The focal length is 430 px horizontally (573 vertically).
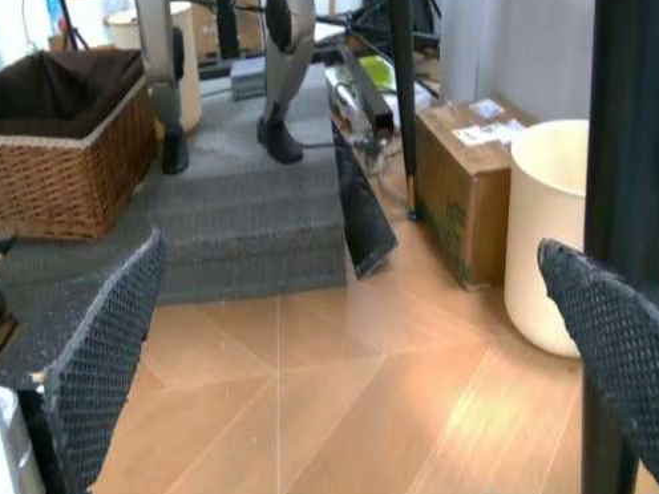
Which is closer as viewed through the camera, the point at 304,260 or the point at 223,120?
the point at 304,260

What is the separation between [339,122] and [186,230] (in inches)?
32.54

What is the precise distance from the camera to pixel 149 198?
1.071m

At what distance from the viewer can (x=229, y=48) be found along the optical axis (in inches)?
68.08

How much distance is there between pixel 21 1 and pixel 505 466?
2837mm

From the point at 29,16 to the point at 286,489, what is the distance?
8.587 feet

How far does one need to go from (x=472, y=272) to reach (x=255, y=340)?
0.451 metres

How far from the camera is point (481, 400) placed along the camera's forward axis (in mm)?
722

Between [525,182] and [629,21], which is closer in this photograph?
[629,21]

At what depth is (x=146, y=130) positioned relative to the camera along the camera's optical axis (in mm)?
1180

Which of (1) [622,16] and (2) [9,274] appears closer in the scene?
(1) [622,16]

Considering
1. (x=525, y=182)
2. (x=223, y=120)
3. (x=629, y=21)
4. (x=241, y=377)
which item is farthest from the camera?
(x=223, y=120)

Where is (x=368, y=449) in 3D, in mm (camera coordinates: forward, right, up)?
(676, 60, -236)

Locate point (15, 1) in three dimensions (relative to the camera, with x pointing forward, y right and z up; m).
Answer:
(2.255, -1.743, 1.019)

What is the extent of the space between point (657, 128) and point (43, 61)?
1373 millimetres

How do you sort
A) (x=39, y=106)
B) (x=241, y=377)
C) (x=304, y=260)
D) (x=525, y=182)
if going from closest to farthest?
(x=525, y=182) < (x=241, y=377) < (x=304, y=260) < (x=39, y=106)

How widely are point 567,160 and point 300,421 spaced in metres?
0.600

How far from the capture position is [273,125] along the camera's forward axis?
1.181 m

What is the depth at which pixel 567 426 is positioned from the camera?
679mm

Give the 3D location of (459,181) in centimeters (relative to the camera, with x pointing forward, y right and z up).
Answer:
(86.5, 25.5, 9.8)

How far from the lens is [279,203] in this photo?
0.995m

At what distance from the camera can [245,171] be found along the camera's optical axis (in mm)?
1130

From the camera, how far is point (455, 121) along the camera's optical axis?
0.992 m
